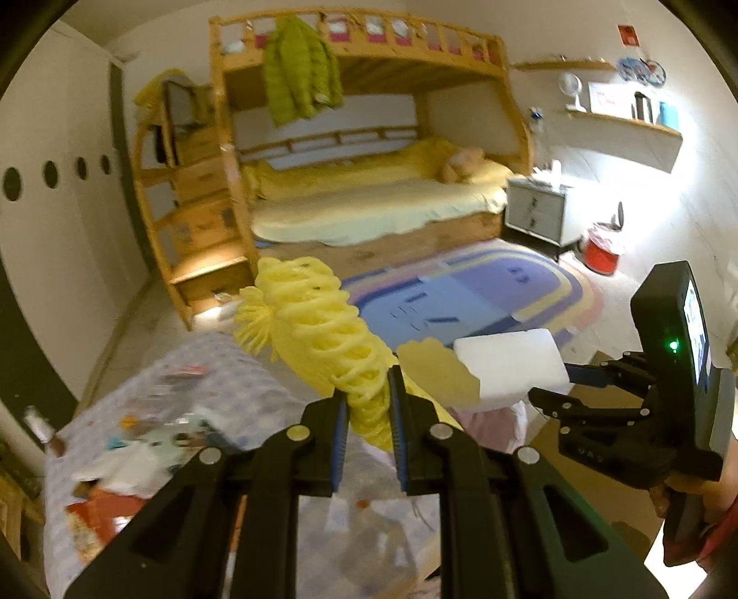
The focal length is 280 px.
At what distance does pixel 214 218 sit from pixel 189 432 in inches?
56.96

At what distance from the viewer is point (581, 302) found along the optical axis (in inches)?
42.14

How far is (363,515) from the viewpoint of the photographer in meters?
0.19

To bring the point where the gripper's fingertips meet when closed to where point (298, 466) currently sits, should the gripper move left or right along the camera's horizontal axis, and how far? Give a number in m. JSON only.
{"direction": "left", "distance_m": 0.018}

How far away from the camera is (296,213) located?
130.0 cm

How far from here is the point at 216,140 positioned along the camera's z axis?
163.1 cm

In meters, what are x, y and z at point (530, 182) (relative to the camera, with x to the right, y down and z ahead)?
(1.012, -0.806, 1.424)

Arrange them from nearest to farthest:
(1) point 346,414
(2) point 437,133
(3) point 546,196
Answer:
(1) point 346,414 < (3) point 546,196 < (2) point 437,133

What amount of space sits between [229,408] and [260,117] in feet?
8.64

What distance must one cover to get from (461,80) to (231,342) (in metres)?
2.56

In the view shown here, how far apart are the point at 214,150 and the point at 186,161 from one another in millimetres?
243

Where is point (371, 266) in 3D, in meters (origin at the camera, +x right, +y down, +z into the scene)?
(0.019, -0.237, 1.468)

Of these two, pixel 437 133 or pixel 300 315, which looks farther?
pixel 437 133

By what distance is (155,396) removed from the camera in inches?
12.51

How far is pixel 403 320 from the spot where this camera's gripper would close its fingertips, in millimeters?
1000

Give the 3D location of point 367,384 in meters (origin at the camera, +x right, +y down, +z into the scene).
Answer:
(0.000, 0.027, 0.102)

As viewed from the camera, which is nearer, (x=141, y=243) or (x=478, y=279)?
(x=478, y=279)

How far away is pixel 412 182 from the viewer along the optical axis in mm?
1969

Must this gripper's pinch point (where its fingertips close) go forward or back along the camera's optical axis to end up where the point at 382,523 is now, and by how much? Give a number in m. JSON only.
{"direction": "forward", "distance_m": 0.050}

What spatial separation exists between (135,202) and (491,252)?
2.86 m

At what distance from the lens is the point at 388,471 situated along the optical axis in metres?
0.24

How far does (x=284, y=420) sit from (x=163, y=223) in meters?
1.38

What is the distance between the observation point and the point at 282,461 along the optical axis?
0.06m

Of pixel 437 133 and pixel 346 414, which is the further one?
pixel 437 133

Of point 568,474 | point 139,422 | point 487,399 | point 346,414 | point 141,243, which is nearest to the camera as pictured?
point 346,414

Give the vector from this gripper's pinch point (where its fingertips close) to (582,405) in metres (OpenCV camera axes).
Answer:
(0.151, 0.032, 0.020)

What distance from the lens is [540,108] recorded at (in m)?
1.30
